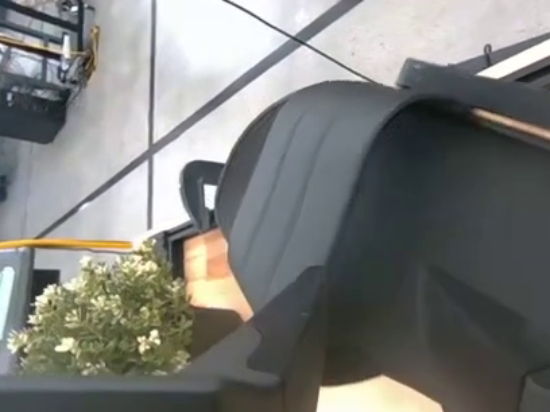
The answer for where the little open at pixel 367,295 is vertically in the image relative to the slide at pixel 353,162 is down.
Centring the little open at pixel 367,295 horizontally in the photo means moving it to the left.
